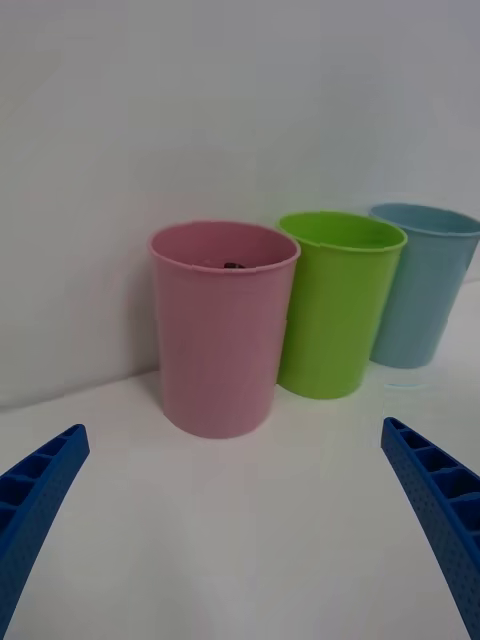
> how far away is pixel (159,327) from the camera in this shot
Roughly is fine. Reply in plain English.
In this image, the depth of pixel (159,327) is roughly 44cm.
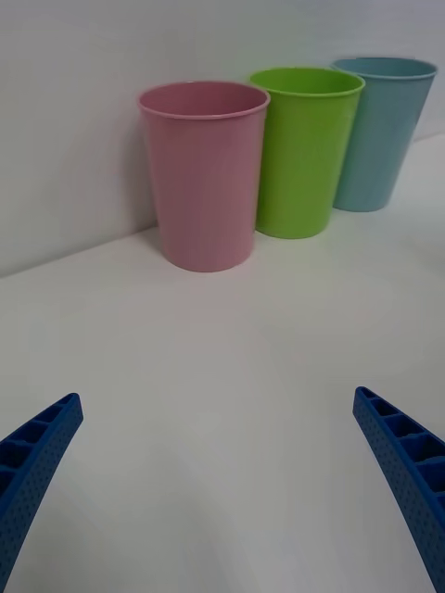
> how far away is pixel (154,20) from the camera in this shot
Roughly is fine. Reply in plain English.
In this image, the depth of pixel (154,20) is roughly 46cm.
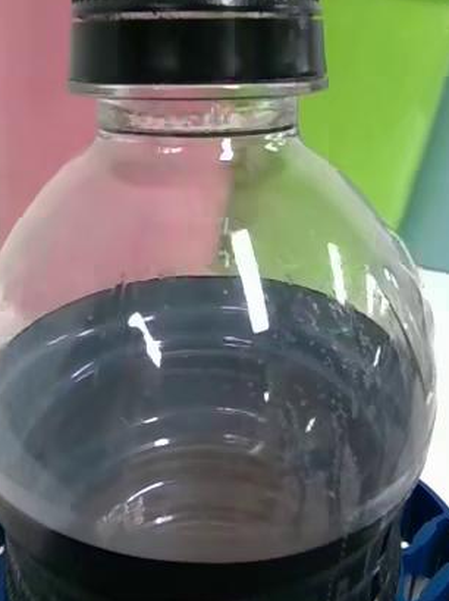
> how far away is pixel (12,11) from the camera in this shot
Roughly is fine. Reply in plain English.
In this image, the depth of pixel (12,11) is roughly 29cm.
